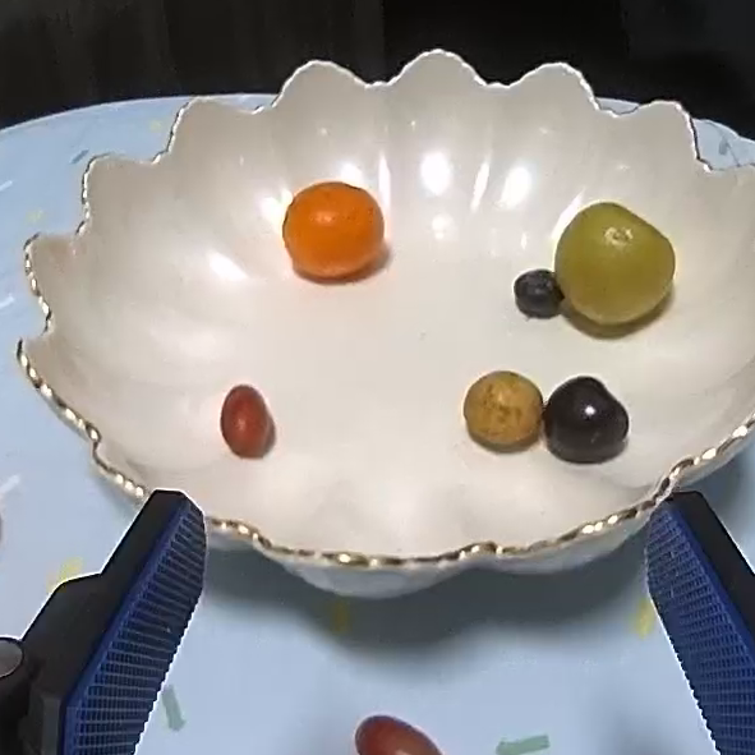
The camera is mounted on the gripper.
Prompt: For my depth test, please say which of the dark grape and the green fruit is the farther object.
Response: The green fruit sits farther back.

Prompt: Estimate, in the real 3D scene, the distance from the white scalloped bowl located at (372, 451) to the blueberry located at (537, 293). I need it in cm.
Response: About 9.7 cm apart.

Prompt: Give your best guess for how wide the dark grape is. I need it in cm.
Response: Maybe 2.9 cm.

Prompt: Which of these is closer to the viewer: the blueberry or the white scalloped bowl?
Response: That's the white scalloped bowl.

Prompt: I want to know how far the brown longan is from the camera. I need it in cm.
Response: Somewhere near 26.3 cm.

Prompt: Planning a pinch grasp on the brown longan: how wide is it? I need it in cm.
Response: Around 2.7 cm, I'd say.

